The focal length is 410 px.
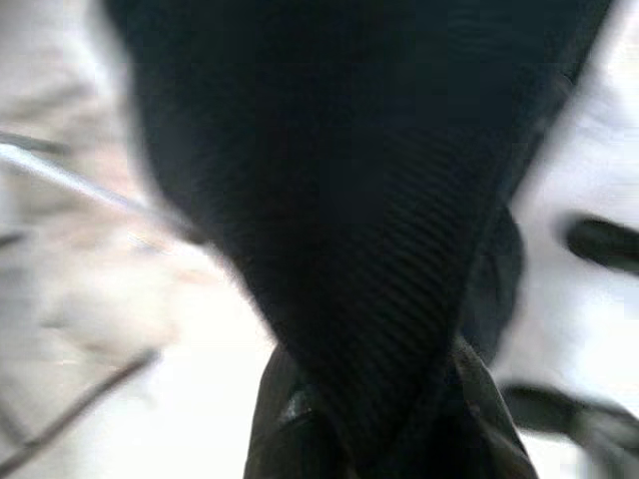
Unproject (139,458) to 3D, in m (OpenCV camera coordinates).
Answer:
(-0.360, 0.439, 0.818)

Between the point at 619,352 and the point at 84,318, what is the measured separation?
3.322 ft

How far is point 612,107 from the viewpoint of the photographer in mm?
623

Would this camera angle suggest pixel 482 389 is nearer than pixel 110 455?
Yes

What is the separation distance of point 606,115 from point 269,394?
0.749 metres

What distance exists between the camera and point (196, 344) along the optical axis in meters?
0.821

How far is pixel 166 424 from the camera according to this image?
0.813 m

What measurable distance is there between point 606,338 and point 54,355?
1075 millimetres

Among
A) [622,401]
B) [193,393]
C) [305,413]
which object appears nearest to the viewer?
[305,413]

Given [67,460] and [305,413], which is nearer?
[305,413]

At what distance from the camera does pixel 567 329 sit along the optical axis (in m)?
0.613

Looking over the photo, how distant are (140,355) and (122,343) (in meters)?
0.054

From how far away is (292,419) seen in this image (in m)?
0.061

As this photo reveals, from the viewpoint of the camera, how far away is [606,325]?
0.595m

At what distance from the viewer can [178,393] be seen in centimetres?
81.5

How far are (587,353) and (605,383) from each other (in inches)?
1.76

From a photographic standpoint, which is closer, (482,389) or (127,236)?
(482,389)

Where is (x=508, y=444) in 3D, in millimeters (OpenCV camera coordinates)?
(29, 31, 62)

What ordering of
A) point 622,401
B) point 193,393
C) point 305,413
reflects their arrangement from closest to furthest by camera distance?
point 305,413 < point 622,401 < point 193,393

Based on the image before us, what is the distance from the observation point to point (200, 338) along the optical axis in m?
0.820

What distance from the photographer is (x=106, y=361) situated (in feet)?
2.868

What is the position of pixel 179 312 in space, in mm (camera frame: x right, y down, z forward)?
(-287, 150, 842)

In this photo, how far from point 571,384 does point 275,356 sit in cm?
68.5
